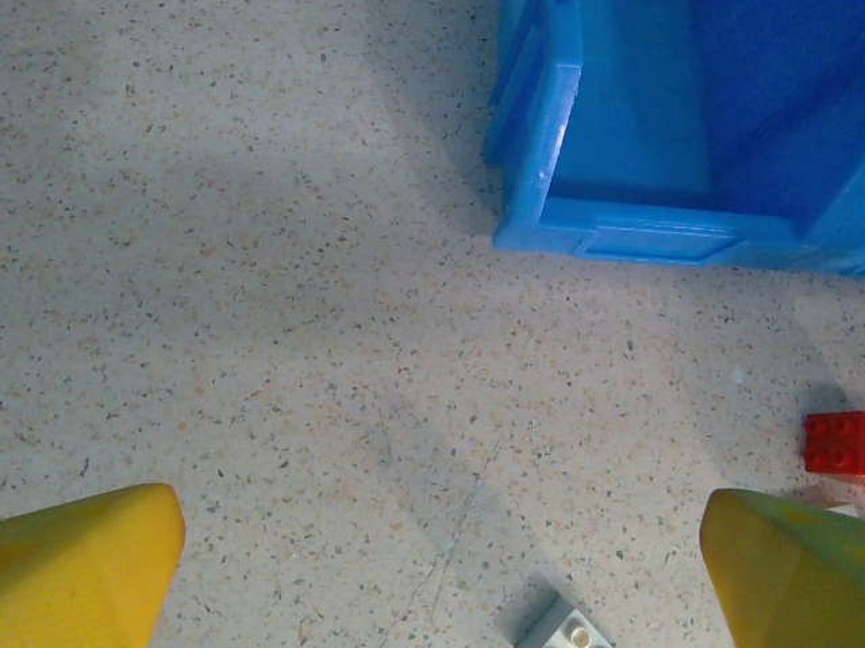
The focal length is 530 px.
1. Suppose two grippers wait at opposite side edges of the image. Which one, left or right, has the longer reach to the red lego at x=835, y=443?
left
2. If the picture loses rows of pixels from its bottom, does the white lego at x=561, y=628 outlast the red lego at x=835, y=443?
no
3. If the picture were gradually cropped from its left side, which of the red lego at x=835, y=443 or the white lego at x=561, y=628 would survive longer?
the red lego
